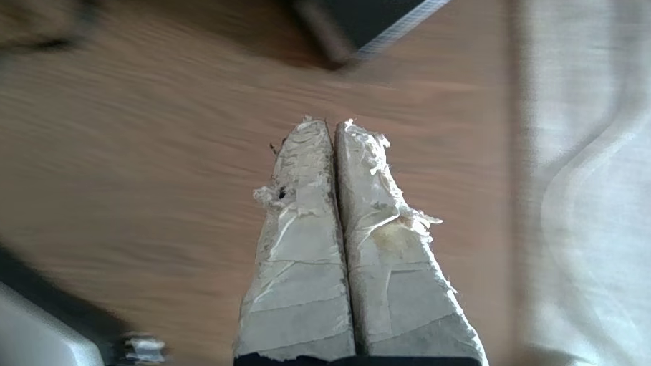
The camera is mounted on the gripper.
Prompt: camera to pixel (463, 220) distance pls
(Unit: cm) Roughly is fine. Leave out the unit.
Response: 75

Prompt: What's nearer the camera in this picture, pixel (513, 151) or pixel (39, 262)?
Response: pixel (39, 262)

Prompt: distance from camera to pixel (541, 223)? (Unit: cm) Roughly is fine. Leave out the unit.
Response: 79

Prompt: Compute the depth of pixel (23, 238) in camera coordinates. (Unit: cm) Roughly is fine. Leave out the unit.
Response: 58

